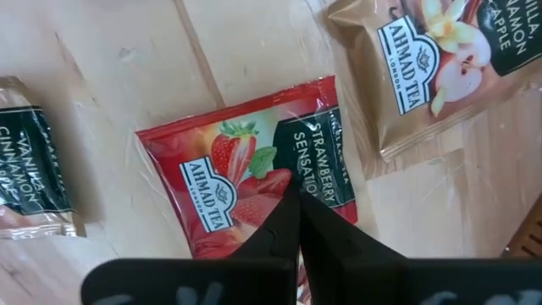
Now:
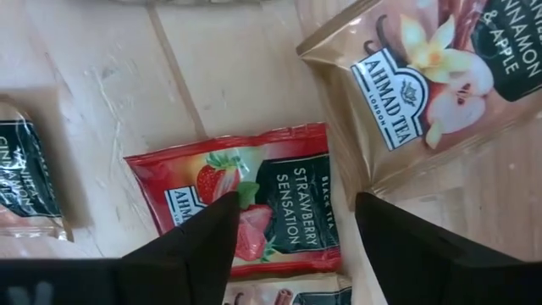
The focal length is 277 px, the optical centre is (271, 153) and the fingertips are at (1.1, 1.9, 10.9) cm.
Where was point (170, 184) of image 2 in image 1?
[184, 157]
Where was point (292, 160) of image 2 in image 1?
[306, 117]
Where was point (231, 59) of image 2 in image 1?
[253, 32]
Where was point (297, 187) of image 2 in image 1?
[314, 143]
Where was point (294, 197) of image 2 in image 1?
[312, 154]
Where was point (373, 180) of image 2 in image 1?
[382, 144]
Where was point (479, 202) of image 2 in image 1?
[477, 161]
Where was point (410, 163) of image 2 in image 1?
[418, 127]
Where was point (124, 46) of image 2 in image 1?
[142, 25]
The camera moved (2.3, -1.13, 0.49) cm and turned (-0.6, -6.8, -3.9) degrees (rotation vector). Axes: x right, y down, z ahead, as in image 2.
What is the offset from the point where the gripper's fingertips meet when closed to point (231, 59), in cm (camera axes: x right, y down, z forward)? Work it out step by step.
Match in image 1: (253, 32)
Lens distortion: small
Corrected for the turn = (253, 32) rotated by (0.6, 6.8, 3.9) degrees = (294, 29)
Disparity in x = 294 - 231 = 63 px
Pixels from centre = 294 - 271 = 23 px
Depth = (focal length * move right - pixels from centre * move ahead) / disparity = (277 * 2.3 - 23 * 0.49) / 63 = (637.1 - 11.27) / 63 = 625.83 / 63 = 9.9 cm
Right of the camera = (x - centre x) * depth / focal length = (231 - 271) * 9.9 / 277 = -1.4 cm
Down from the camera = (y - centre y) * depth / focal length = (59 - 153) * 9.9 / 277 = -3.4 cm
Offset = (right, down, depth) - fingertips = (-1.4, -3.4, 9.9) - (1.1, 1.9, 10.9) = (-2.5, -5.3, -1.0) cm
Would closing now pinch that exact spot? no
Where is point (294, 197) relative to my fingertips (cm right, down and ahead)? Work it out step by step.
Match in image 1: (312, 154)
Lens distortion: small
Corrected for the turn = (312, 154) rotated by (0.6, 6.8, 3.9) degrees = (346, 155)
Disparity in x = 346 - 294 = 52 px
Pixels from centre = 346 - 271 = 75 px
Depth = (focal length * move right - pixels from centre * move ahead) / disparity = (277 * 2.3 - 75 * 0.49) / 52 = (637.1 - 36.75) / 52 = 600.35 / 52 = 11.5 cm
Right of the camera = (x - centre x) * depth / focal length = (294 - 271) * 11.5 / 277 = 1.0 cm
Down from the camera = (y - centre y) * depth / focal length = (197 - 153) * 11.5 / 277 = 1.8 cm
Offset = (right, down, depth) - fingertips = (1.0, 1.8, 11.5) - (1.1, 1.9, 10.9) = (-0.1, -0.1, 0.6) cm
Would closing now pinch that exact spot? maybe
